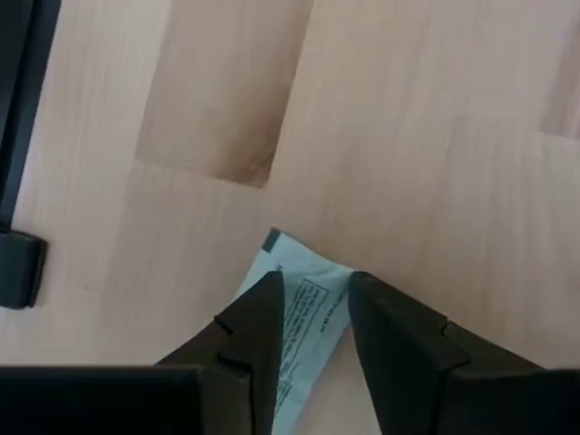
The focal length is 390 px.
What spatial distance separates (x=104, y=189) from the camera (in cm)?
11.8

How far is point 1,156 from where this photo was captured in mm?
125

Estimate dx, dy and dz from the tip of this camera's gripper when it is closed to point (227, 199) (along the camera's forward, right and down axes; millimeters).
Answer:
(0, -25, -24)

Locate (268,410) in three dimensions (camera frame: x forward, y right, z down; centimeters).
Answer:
(7.7, -0.4, 3.9)

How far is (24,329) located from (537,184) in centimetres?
15.5

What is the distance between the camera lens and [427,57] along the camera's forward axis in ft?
0.324

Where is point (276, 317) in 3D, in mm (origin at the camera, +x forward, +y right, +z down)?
(81, -3, 21)

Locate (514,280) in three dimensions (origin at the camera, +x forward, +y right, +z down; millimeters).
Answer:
(94, 53, 15)

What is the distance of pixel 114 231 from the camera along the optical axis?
11.7cm

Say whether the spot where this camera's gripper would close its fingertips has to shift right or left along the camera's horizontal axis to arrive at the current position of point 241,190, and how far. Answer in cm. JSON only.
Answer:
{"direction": "left", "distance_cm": 2.1}

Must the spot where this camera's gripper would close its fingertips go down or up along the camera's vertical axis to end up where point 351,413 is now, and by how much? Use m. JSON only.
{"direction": "down", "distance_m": 0.033}

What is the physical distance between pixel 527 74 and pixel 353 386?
0.089m

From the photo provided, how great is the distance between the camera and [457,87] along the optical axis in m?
0.097

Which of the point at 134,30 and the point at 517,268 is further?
the point at 134,30

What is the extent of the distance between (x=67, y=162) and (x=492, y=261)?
0.125m

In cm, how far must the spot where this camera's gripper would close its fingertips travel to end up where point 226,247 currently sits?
2.8

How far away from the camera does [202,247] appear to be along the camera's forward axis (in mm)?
111

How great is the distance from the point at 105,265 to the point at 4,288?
3.6cm

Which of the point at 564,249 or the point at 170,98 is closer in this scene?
the point at 564,249

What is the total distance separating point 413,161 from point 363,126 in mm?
16

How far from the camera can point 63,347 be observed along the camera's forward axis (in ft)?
0.398

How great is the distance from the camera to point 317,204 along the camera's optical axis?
0.104 metres

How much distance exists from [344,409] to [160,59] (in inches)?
4.39

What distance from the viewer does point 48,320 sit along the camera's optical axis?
0.399 feet
